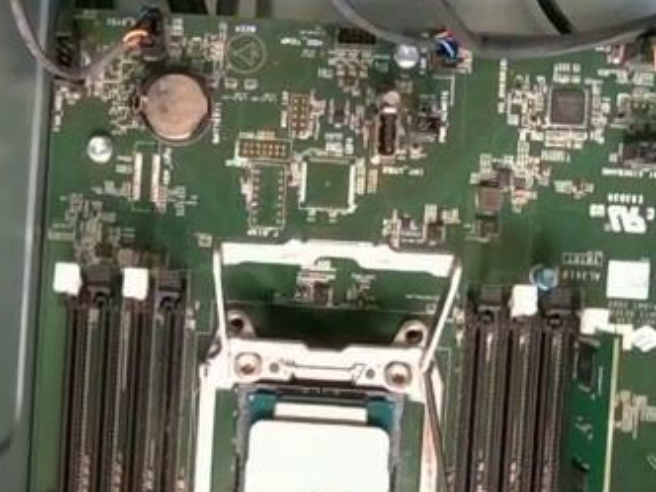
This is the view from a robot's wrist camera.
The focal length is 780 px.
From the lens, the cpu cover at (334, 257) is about 0.25 metres away.
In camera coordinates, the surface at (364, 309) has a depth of 0.25 metres.
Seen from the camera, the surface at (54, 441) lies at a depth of 0.24 metres.
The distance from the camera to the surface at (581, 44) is 0.24 metres.
